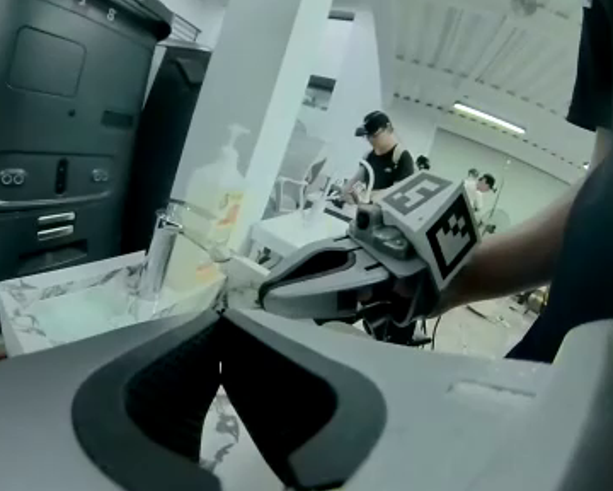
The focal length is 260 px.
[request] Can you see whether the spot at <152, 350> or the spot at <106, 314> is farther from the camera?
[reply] The spot at <106, 314>
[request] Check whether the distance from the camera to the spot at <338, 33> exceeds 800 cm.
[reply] No
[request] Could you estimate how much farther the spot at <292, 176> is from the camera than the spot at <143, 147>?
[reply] 96.1 cm
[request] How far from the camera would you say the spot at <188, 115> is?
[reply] 76.5 cm
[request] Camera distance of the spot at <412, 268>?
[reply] 21.3 cm
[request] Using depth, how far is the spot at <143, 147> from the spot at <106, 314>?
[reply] 75.6 cm
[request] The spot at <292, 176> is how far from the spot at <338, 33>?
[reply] 522.9 cm
